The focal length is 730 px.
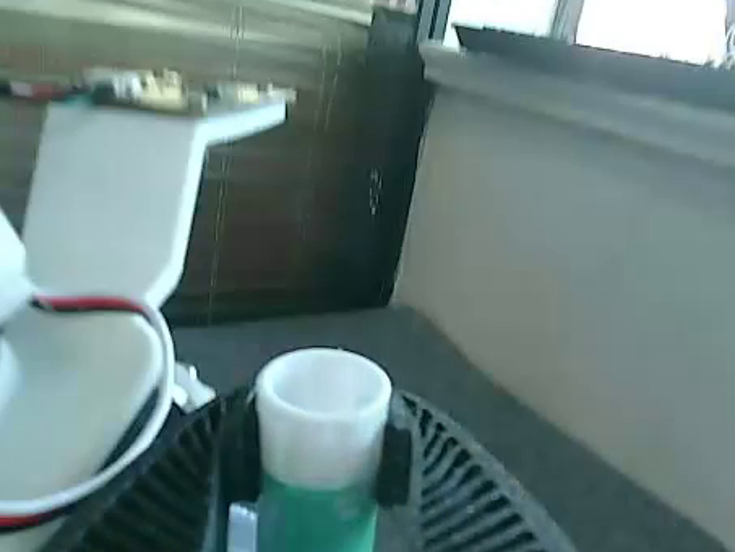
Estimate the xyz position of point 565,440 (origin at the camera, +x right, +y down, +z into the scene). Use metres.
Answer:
(0.158, 0.131, 0.588)

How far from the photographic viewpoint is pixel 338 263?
790 mm

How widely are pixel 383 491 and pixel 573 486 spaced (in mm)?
453

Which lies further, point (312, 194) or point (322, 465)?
point (312, 194)

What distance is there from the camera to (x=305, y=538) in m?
0.12

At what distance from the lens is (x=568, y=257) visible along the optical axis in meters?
0.60

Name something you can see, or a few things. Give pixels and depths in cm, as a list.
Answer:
- green glue stick [313, 543]: 11.8 cm

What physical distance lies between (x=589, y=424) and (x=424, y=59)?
38.6 cm

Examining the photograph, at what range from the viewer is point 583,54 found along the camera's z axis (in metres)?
0.54

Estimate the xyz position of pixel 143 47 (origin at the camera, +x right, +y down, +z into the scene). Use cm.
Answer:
(-19.3, -19.7, 62.7)

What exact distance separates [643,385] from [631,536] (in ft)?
0.36

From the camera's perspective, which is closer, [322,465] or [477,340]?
[322,465]

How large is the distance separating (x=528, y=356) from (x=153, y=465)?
0.57 metres

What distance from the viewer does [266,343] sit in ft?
2.17

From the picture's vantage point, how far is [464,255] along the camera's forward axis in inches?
27.92

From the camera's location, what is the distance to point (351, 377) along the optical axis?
0.409 feet

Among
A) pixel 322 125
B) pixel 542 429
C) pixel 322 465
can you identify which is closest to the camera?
pixel 322 465

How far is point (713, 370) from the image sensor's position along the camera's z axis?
499 mm
